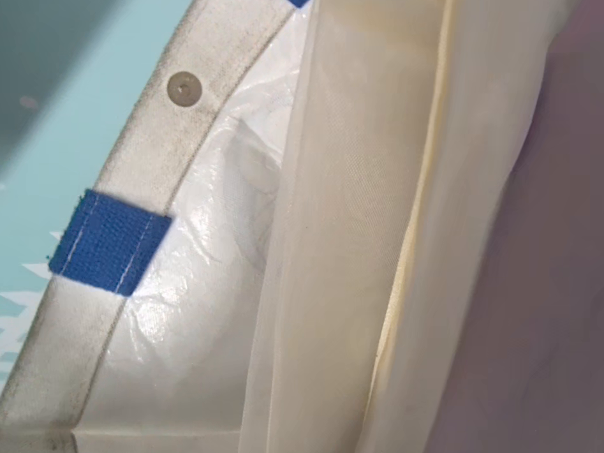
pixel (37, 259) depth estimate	48.6 cm
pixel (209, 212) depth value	22.0 cm
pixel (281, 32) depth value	19.0 cm
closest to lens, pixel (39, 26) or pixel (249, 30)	pixel (249, 30)
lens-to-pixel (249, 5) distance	18.3 cm
